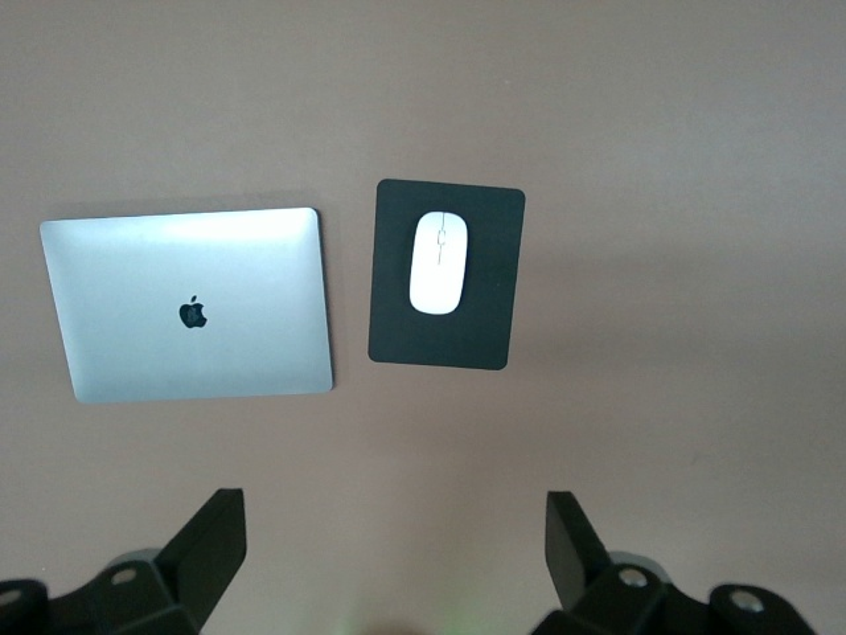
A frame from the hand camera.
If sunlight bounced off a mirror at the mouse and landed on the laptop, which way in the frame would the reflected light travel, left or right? left
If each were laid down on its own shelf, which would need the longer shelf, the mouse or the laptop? the laptop
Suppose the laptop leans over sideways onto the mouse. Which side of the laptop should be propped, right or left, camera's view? right
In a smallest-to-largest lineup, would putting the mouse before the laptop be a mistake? no
